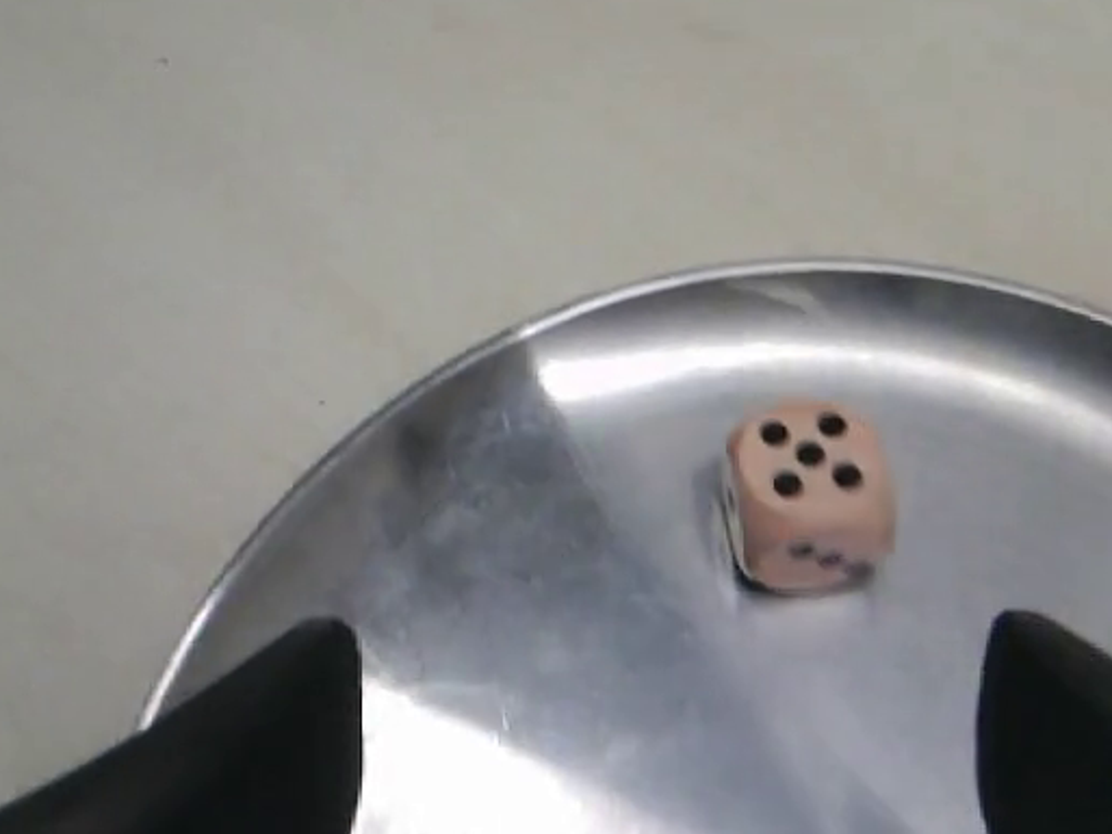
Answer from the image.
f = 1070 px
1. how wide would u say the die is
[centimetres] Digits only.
3.3
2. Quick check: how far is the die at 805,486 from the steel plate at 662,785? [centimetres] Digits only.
6.2
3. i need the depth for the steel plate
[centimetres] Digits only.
20.1
